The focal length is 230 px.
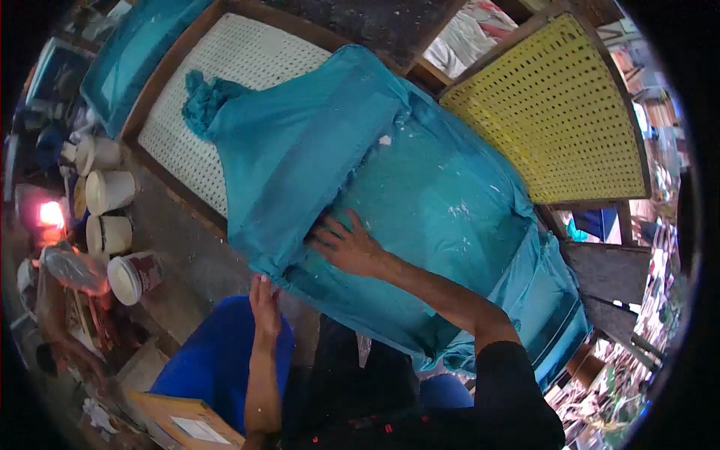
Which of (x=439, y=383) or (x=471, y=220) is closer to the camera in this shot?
(x=471, y=220)

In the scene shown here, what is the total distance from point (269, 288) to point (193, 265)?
43.73 inches

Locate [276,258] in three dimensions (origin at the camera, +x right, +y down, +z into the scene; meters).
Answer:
(-0.141, 0.070, 0.450)

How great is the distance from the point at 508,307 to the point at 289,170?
2.300 ft

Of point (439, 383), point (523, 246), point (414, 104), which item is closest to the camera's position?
point (414, 104)

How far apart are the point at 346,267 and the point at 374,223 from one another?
126 millimetres

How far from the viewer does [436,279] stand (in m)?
0.411

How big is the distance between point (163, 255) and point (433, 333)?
158.3cm

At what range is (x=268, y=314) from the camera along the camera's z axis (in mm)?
433

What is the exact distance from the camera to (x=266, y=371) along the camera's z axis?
0.380m

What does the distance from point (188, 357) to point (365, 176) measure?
3.042 ft

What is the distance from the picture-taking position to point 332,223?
491mm

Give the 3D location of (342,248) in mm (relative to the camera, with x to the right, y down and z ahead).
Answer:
(-7, 51, 478)

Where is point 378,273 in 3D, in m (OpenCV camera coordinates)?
(0.065, 0.097, 0.447)

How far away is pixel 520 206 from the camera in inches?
18.87

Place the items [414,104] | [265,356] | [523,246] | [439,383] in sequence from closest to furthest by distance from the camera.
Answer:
1. [265,356]
2. [414,104]
3. [523,246]
4. [439,383]

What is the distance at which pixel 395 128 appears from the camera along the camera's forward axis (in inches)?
18.64

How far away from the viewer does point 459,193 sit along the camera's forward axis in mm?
525

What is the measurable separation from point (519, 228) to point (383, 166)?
41.6 centimetres

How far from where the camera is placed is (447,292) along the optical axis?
15.33 inches

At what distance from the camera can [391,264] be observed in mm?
447

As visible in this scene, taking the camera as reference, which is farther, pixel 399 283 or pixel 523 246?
pixel 523 246
